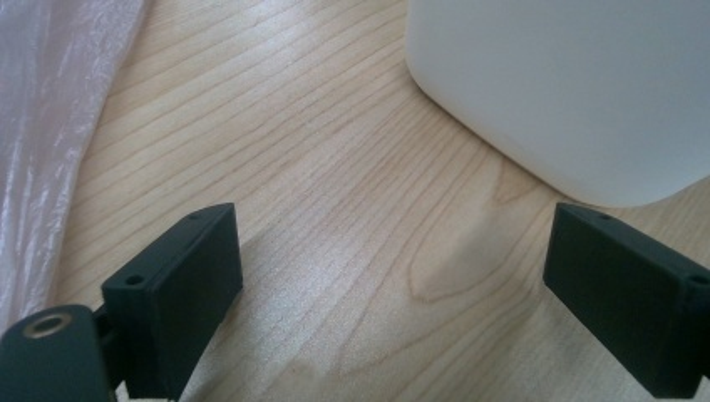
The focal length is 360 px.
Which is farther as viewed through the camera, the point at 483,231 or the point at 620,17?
the point at 483,231

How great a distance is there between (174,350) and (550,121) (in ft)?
0.358

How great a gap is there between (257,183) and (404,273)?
54 mm

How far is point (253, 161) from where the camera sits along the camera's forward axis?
121 millimetres

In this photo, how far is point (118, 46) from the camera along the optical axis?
0.143 metres

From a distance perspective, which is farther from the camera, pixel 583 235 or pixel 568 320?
pixel 568 320

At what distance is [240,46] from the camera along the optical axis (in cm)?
14.8

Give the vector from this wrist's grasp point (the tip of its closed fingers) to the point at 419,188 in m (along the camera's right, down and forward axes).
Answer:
(0.011, -0.012, 0.007)

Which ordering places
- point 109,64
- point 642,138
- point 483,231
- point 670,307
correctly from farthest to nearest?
point 109,64, point 483,231, point 642,138, point 670,307

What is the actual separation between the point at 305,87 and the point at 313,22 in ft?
0.131

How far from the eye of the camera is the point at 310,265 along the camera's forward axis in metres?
0.105

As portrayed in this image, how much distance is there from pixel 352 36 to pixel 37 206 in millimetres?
128

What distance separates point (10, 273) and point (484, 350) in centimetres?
12.9

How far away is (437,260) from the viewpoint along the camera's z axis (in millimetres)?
109

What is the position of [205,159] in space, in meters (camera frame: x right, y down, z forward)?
(-0.050, -0.014, 0.120)

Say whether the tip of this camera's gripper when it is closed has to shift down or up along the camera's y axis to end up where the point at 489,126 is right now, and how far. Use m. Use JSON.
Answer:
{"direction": "up", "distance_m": 0.033}

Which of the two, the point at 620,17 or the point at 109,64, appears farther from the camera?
the point at 109,64

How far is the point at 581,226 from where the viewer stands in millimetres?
81

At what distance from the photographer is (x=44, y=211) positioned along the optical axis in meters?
0.107

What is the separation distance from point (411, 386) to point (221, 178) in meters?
0.082

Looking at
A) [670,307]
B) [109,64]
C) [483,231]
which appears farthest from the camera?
[109,64]

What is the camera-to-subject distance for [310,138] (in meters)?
0.127

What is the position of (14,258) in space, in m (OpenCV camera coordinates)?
(-0.094, 0.016, 0.099)

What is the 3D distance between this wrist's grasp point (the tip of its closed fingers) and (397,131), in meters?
0.038

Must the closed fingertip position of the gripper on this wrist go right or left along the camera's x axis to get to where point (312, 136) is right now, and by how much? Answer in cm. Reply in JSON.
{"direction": "left", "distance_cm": 2.5}

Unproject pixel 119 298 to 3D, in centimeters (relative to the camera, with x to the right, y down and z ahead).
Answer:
(-3.7, 1.5, 5.7)

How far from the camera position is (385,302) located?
0.101 metres
